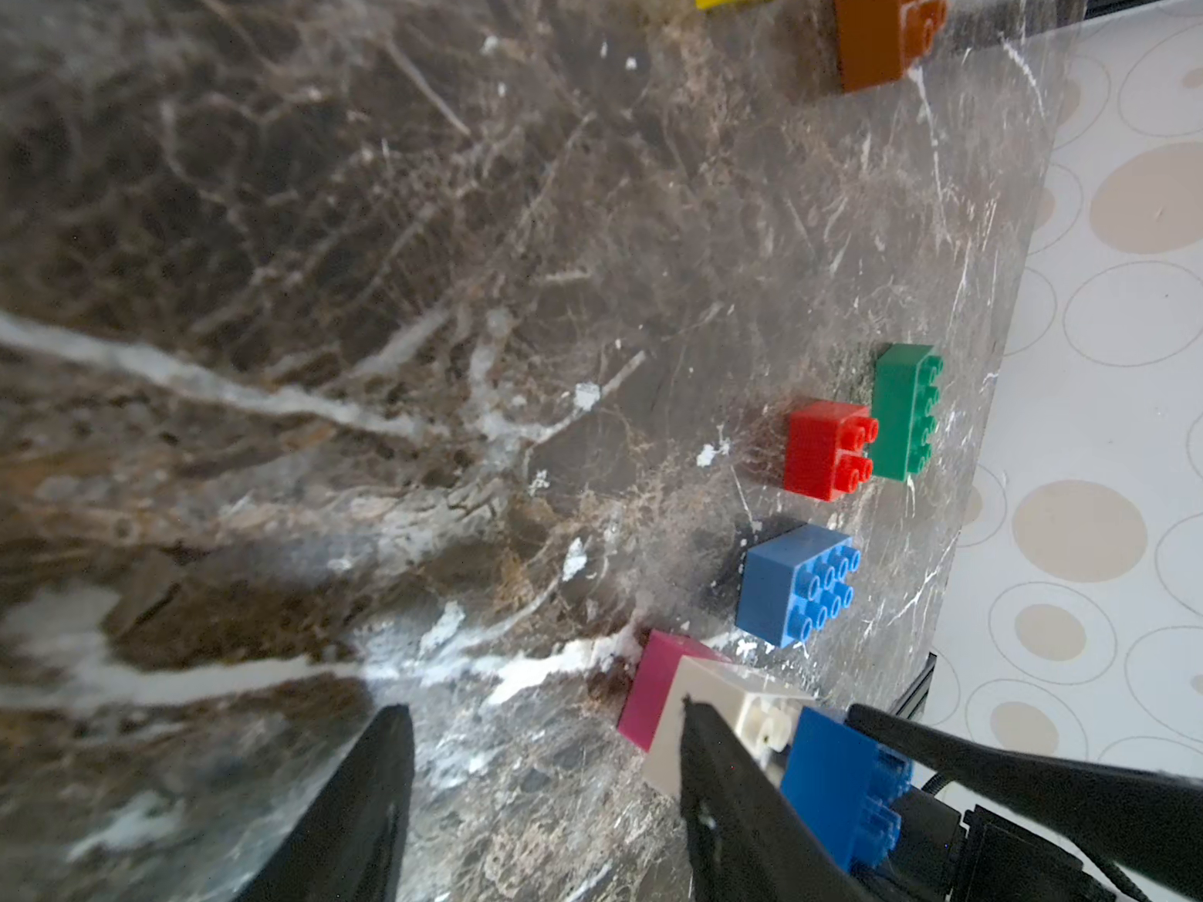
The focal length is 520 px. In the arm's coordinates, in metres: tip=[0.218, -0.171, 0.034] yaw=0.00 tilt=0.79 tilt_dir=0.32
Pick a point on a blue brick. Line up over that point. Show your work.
Blue brick: pixel (846, 777)
Going straight down, the gripper lands at: (461, 665)
Offset right in the image ≈ 0.078 m
Offset up in the image ≈ -0.040 m
Image right, in the arm's axes = (cos(yaw), sin(yaw)) = (cos(0.00), sin(0.00)) = (1.000, 0.000)
Image up, in the arm's axes = (-sin(yaw), cos(yaw)) = (0.000, 1.000)
Move = offset right · image right + offset up · image up = 0.078 · (1.000, 0.000) + (-0.040) · (0.000, 1.000) = (0.078, -0.040) m
Goal = tip + move = (0.218, -0.171) + (0.078, -0.040) = (0.296, -0.211) m
Distance to move = √(0.078² + (-0.040)²) = 0.088 m
Lined up before moving (within 0.02 m)? 0.088 ≥ 0.02, so no
